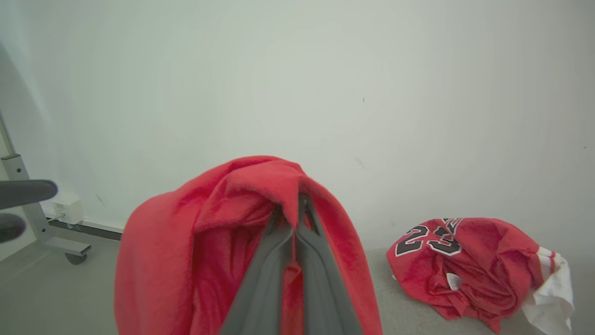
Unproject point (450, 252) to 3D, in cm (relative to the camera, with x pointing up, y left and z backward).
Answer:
(-9.2, -21.0, -30.4)

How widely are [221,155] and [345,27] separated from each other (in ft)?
1.500

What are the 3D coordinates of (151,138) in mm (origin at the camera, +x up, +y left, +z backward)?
(142, 445, -687)

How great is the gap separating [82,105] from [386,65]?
889 mm

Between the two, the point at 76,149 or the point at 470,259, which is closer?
the point at 470,259

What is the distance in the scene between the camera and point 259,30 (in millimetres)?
529

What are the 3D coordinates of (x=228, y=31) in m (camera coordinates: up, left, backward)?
(0.370, 0.166, -0.540)

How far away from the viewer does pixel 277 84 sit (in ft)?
1.868

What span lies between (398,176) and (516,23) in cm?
40.4

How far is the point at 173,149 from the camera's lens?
27.16 inches

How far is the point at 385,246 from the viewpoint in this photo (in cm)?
70.6

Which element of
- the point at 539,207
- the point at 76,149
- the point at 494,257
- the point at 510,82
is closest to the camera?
the point at 494,257

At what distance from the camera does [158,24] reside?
21.87 inches

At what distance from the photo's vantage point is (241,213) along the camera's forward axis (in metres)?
0.096

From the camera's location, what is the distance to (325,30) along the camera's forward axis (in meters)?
0.507

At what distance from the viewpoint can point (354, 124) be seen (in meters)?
0.577

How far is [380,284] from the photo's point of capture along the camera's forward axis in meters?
0.372

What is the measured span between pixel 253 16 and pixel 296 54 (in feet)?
0.430

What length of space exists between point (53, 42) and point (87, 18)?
15.3cm

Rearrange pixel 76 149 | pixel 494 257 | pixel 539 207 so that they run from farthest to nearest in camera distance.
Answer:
pixel 76 149 > pixel 539 207 > pixel 494 257

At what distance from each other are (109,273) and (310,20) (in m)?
0.970

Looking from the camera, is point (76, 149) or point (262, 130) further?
point (76, 149)
